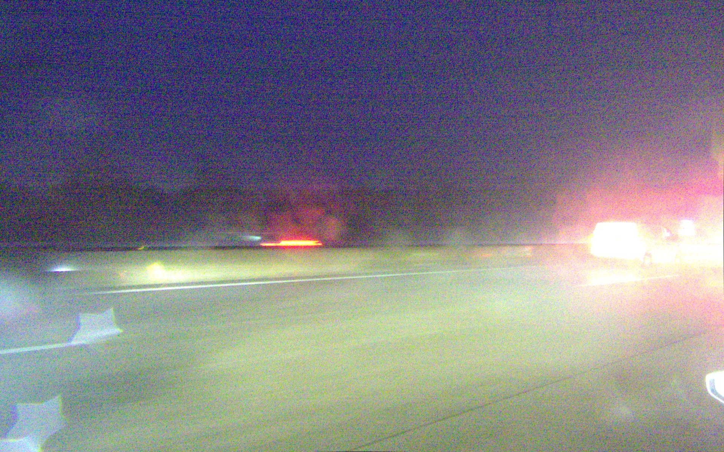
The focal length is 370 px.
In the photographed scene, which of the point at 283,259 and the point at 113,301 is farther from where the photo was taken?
the point at 283,259

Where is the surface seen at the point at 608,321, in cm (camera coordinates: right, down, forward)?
(406, 149, 620)

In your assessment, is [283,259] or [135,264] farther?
[283,259]

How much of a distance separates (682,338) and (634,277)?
8.32m

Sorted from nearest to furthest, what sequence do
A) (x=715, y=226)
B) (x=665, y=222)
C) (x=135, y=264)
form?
1. (x=135, y=264)
2. (x=715, y=226)
3. (x=665, y=222)

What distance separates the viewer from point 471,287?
9276 millimetres

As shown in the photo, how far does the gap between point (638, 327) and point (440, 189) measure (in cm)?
4788

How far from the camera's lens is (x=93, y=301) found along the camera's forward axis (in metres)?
6.93

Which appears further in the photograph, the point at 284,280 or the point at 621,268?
the point at 621,268

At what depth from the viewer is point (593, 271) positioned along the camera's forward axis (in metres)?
15.1

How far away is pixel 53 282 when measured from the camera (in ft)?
26.6

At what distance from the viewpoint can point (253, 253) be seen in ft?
34.7

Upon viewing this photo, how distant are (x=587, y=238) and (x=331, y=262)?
11.0 m

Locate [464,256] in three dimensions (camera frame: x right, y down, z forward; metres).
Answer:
(3.98, 1.08, 14.84)

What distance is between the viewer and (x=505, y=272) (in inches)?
502

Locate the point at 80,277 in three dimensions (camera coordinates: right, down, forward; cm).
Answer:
(-643, 105, 839)

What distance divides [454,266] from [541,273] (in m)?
3.07

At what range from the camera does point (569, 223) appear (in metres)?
15.9

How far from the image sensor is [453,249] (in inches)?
575

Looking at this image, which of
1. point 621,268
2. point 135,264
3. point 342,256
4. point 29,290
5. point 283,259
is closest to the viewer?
point 29,290

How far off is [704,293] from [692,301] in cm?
149

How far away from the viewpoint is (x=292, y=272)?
1098 cm

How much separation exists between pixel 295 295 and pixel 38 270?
562 centimetres
